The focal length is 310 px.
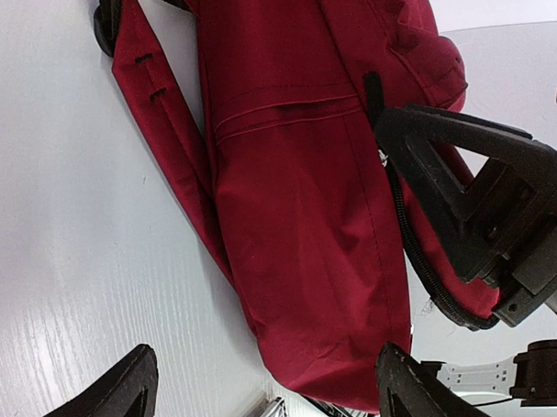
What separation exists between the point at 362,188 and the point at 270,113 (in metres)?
0.067

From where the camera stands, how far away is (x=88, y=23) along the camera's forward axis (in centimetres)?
13.2

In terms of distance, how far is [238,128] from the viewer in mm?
174

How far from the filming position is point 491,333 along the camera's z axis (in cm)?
60.6

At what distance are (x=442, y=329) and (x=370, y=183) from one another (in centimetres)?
70.7

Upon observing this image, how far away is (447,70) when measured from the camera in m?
0.145

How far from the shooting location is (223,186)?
0.600ft

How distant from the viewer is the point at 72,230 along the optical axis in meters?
0.134

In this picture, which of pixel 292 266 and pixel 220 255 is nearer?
pixel 292 266

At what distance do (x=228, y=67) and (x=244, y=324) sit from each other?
19.1 centimetres

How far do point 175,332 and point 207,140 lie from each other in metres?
0.126

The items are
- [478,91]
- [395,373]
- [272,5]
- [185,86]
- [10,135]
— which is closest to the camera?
[395,373]

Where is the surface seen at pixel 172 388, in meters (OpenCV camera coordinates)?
(-0.070, 0.121, 0.178)

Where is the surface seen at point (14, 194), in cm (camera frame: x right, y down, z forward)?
(-12.2, -0.6, 10.8)

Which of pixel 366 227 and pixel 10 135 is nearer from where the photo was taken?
pixel 10 135

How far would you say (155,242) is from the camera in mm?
176

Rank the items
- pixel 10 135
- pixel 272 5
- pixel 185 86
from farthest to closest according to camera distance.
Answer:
pixel 185 86 > pixel 272 5 > pixel 10 135

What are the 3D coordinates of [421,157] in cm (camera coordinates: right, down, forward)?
(6.2, -2.2, 12.4)

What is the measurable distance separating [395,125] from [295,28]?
8.9cm

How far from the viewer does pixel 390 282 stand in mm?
178

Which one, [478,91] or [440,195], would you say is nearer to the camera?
[440,195]

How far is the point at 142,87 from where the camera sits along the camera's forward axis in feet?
0.513

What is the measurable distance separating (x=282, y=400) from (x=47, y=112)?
0.975 ft
